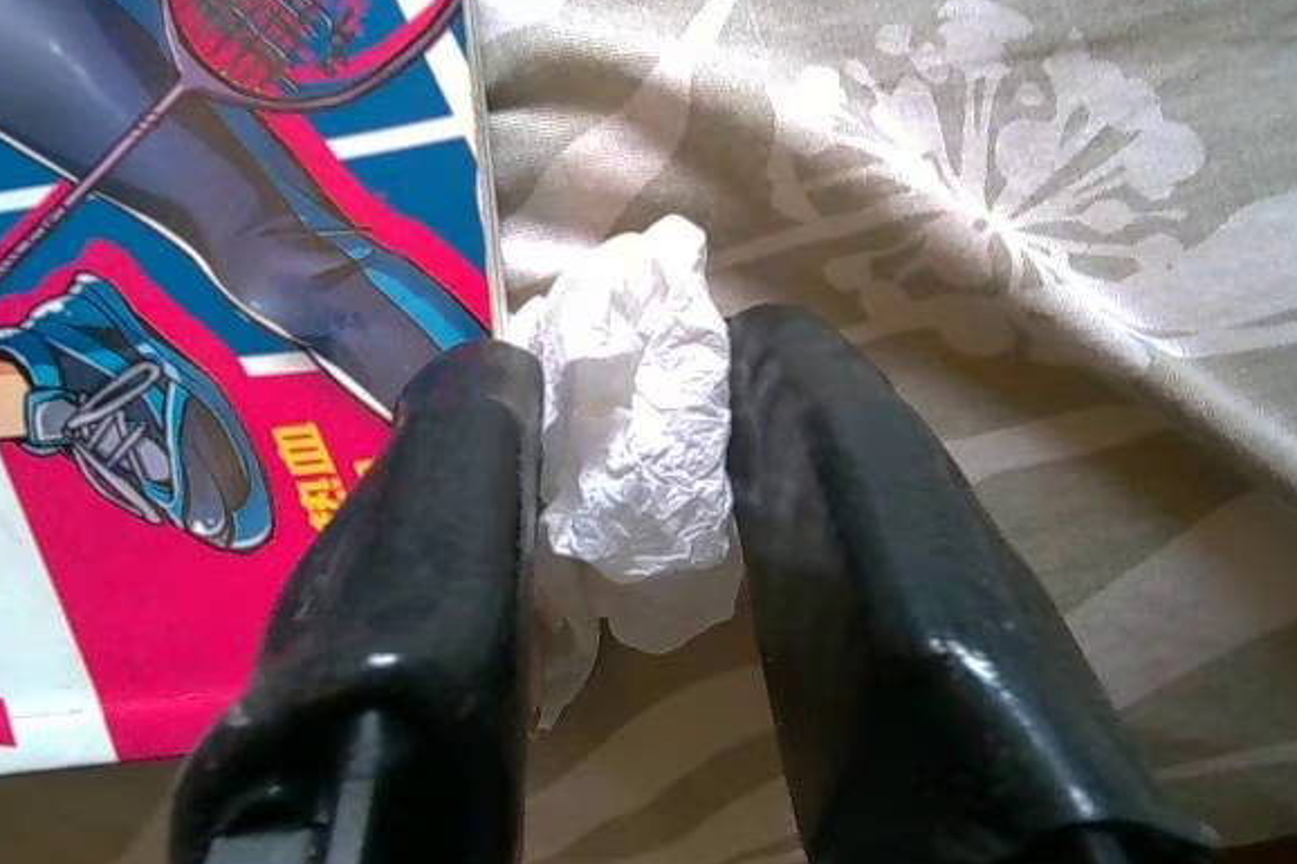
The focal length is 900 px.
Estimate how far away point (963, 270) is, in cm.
11.2
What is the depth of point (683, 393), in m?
0.107
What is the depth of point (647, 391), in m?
0.107
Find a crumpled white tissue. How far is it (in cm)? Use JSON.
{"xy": [629, 420], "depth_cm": 10.5}
